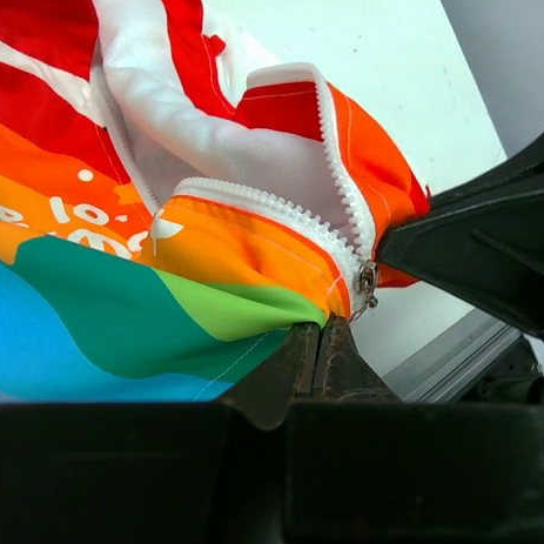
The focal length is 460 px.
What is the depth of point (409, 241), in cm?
16.1
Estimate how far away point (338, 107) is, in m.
0.158
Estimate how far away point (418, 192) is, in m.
0.167
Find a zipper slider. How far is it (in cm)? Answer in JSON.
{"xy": [367, 281], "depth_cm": 15.5}
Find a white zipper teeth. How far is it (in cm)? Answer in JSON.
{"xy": [356, 208], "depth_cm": 14.7}
